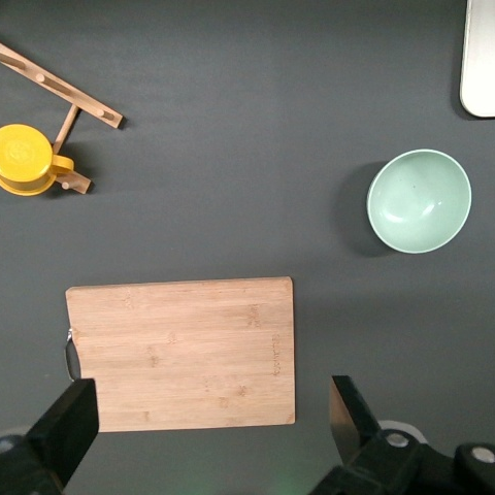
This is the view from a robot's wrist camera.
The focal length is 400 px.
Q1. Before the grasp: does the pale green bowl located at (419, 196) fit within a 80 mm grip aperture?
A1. Nope.

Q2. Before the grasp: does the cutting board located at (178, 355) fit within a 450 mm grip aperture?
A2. Yep.

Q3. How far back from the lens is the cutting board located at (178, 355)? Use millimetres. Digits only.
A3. 601

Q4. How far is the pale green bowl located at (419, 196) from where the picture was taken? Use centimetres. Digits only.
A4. 55.2

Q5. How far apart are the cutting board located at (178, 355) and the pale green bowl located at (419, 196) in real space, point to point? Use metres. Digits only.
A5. 0.415

